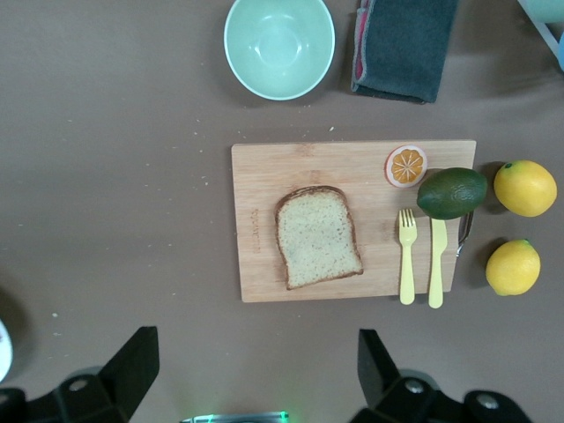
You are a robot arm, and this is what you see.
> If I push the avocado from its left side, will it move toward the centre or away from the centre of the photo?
away from the centre
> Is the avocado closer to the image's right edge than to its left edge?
yes
